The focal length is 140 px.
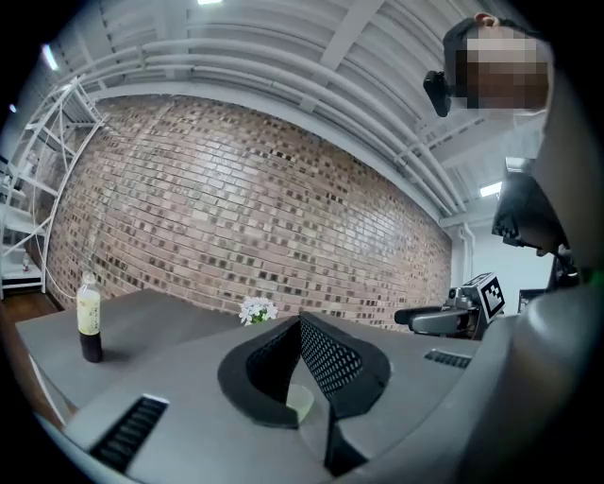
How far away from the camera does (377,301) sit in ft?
3.945

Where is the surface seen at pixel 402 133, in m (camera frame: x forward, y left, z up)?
(1.079, -1.040, 1.110)

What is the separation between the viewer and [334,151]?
4.079 feet

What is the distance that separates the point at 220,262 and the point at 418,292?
221.2cm

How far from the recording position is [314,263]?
1.022 metres

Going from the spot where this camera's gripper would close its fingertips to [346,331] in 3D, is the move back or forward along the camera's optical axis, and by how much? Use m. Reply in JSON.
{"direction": "back", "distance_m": 0.039}

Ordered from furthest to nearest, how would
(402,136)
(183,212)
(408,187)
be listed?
(408,187) → (402,136) → (183,212)

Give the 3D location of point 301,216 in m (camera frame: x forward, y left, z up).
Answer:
(1.031, 0.002, 0.183)

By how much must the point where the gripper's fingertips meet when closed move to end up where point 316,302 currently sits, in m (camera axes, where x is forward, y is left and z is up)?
(0.881, -0.100, -0.393)

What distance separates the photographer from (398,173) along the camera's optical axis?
1609 mm

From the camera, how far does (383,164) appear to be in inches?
59.16

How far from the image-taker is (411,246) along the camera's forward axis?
1505 millimetres

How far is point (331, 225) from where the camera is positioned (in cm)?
111.5

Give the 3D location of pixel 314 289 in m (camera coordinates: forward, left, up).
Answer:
(0.998, -0.094, -0.353)

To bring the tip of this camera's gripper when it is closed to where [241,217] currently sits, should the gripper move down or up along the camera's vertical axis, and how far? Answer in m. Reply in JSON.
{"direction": "up", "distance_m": 0.204}

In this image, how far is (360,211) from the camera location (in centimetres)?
125.1

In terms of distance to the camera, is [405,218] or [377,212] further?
[405,218]

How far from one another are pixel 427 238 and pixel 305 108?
2.325m

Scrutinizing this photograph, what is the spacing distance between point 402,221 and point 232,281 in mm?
1830

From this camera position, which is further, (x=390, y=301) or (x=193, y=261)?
(x=390, y=301)

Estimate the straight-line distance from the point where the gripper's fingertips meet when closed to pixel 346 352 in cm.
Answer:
5.8

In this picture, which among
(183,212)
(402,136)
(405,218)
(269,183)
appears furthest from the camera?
(405,218)

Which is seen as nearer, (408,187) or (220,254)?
(220,254)

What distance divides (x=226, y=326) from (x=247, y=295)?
24.3 centimetres

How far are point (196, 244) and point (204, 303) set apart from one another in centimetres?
37.0

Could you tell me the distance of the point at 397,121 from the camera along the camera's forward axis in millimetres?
920

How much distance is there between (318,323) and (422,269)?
2.224 m
